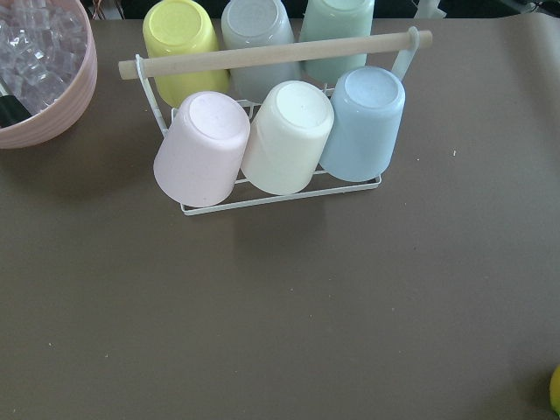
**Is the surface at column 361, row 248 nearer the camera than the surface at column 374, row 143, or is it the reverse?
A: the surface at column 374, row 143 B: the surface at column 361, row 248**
A: the surface at column 374, row 143

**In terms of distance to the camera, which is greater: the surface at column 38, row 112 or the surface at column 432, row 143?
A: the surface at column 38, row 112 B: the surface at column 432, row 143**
B: the surface at column 432, row 143

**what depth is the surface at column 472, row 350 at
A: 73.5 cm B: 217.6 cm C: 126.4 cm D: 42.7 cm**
D: 42.7 cm

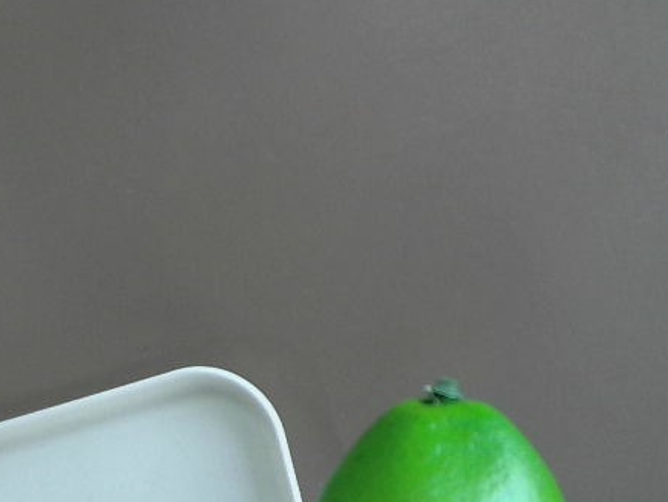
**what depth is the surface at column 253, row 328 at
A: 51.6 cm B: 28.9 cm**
B: 28.9 cm

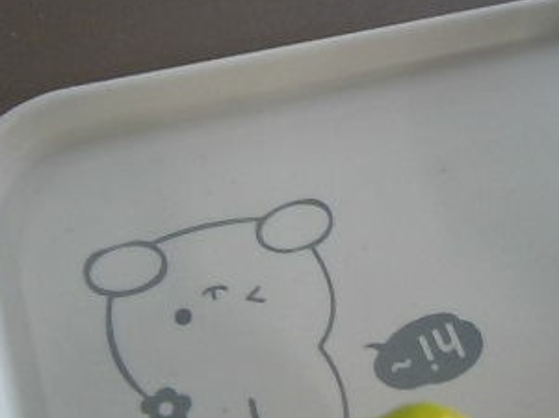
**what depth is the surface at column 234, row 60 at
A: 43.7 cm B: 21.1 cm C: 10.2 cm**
B: 21.1 cm

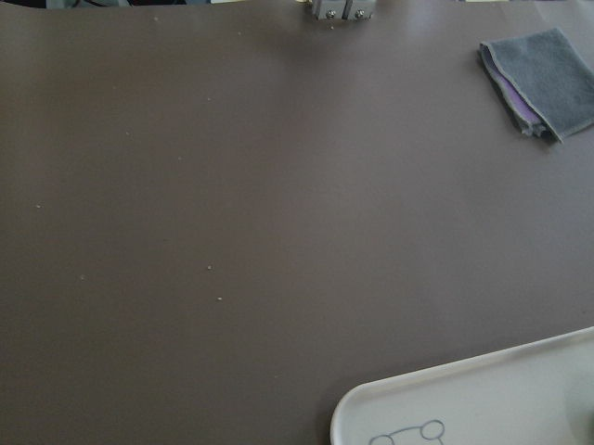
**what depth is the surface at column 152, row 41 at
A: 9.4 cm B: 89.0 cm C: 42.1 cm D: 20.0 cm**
C: 42.1 cm

